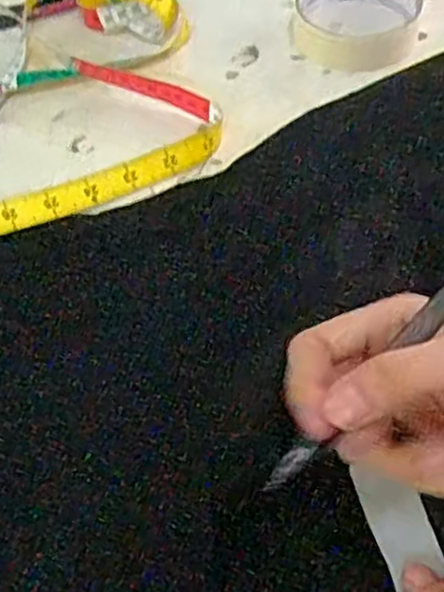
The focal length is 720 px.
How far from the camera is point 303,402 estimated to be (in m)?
0.265

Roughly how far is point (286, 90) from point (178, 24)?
0.094m

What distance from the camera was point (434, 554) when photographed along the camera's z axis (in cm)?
29.3

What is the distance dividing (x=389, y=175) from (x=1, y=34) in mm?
298

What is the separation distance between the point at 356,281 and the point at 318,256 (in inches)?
1.04

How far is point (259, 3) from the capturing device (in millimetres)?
524

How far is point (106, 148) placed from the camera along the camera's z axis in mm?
444

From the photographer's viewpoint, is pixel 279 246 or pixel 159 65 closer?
pixel 279 246

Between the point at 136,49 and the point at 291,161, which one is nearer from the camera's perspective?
the point at 291,161

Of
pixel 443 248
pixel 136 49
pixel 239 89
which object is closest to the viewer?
pixel 443 248

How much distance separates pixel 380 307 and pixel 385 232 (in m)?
0.139

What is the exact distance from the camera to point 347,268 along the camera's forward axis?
42.2 cm

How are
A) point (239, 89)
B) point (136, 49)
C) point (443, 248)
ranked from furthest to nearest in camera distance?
point (136, 49), point (239, 89), point (443, 248)

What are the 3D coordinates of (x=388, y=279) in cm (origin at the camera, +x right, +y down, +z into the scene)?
(9.5, -0.9, 41.6)

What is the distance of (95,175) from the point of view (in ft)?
1.364

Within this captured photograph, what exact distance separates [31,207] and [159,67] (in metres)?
0.152

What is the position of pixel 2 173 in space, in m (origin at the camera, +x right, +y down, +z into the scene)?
(-0.134, -0.074, 0.437)

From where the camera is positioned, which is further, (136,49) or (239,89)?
(136,49)

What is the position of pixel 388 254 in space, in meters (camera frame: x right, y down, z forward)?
(0.095, -0.024, 0.417)

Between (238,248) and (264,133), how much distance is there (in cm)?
6.9

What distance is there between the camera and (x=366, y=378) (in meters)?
0.247

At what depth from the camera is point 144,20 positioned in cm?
50.5

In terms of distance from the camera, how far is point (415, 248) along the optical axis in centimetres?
41.0
